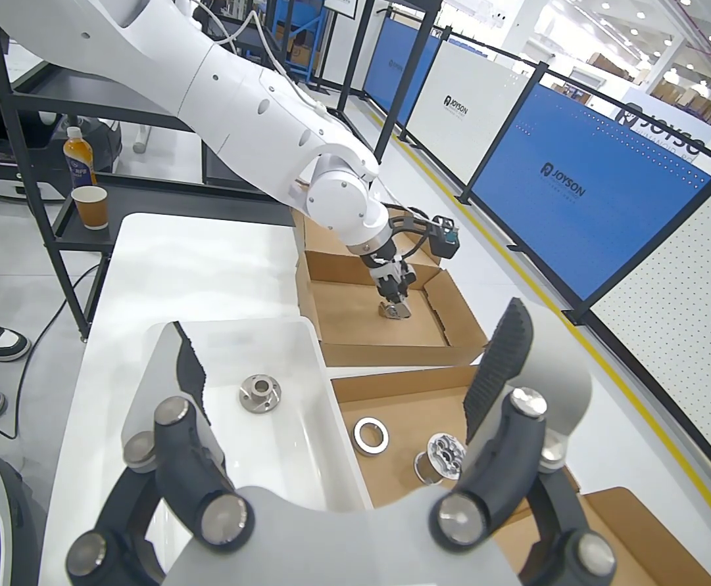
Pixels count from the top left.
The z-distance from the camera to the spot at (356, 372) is 0.501m.
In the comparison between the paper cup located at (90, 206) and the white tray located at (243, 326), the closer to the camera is the white tray.
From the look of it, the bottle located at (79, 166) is 0.646m from the camera.
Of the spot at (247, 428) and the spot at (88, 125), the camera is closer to the spot at (247, 428).
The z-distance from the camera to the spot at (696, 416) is 0.846m.
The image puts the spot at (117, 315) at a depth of 0.431m.
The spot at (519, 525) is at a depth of 0.324m.
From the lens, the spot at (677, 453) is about 0.828m away.
